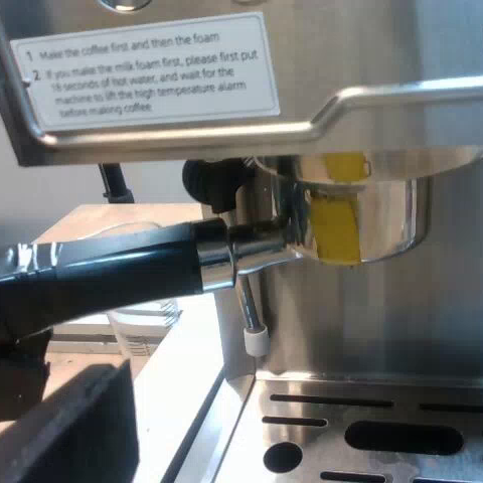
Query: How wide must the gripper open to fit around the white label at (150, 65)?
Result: 2.6 centimeters.
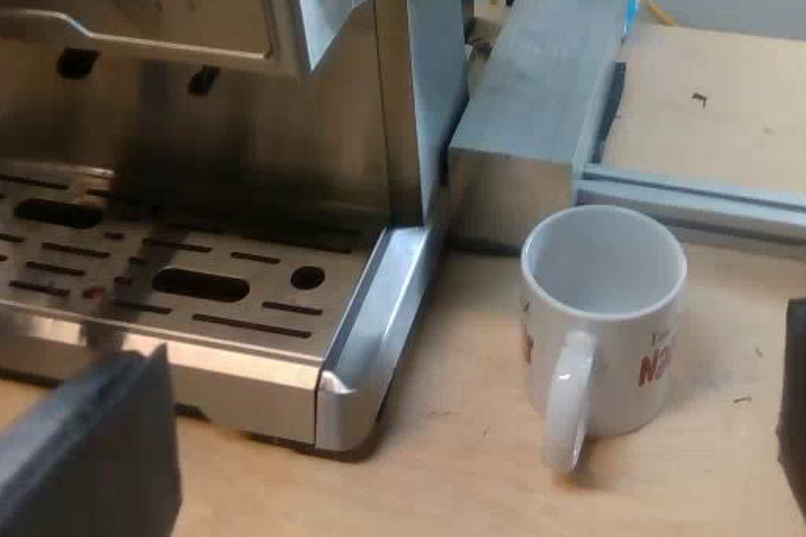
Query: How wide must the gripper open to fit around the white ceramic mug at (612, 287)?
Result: 7.6 centimeters.
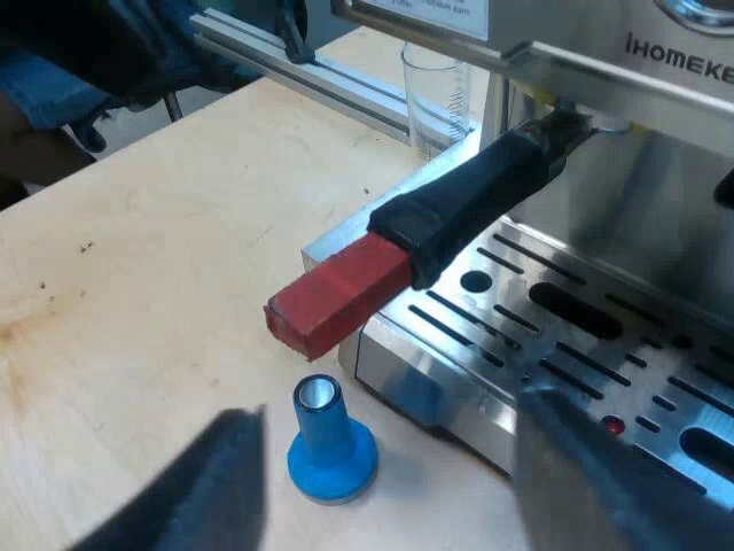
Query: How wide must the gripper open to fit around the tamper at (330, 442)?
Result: 4.6 centimeters.
